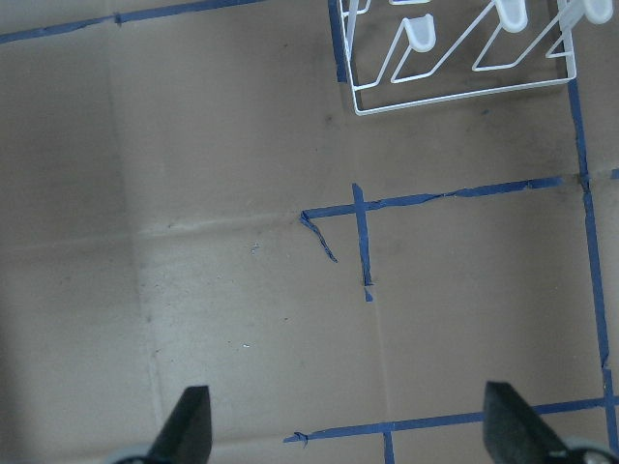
Input: What's the range from the camera to the spot at pixel (424, 143) in mm?
Output: 479 mm
Input: Measure the straight-line distance from the spot at pixel (511, 374) to the spot at pixel (424, 143). Answer in mm.
Output: 265 mm
Input: is the camera less than 1000 mm away from the spot at pixel (268, 232)
Output: Yep
Input: What depth does the camera see the spot at pixel (428, 260) at in mm?
Output: 482 mm
Input: Determine the distance from the spot at pixel (474, 447) to the spot at pixel (268, 232). Answer in mm.
Output: 322 mm
